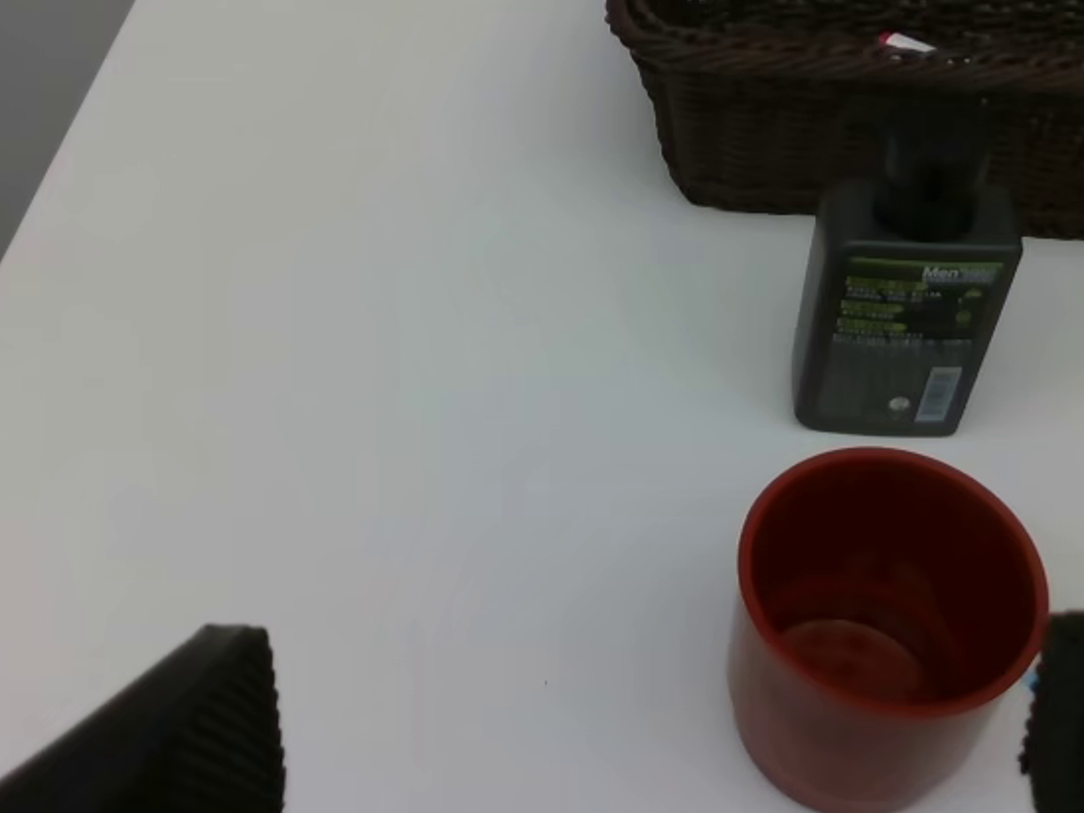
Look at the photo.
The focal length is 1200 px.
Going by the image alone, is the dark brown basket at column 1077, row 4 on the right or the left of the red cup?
right
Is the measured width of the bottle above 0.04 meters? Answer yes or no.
Yes.
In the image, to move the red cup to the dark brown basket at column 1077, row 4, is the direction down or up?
up
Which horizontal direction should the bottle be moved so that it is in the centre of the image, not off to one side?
left
